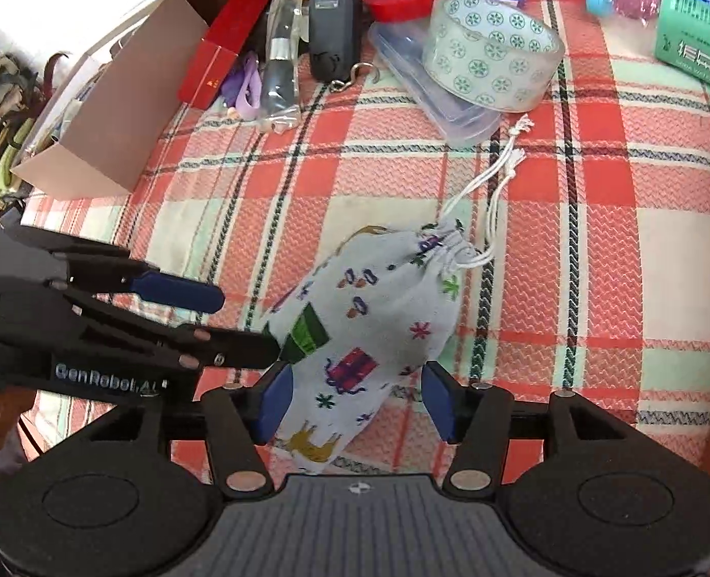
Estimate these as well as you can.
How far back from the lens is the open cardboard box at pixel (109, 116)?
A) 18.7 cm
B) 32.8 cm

B

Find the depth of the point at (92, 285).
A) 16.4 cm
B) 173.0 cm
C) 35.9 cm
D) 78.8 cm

A

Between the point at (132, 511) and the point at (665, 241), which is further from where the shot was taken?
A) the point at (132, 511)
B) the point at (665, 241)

B

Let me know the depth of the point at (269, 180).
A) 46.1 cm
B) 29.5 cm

B

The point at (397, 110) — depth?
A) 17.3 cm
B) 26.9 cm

B

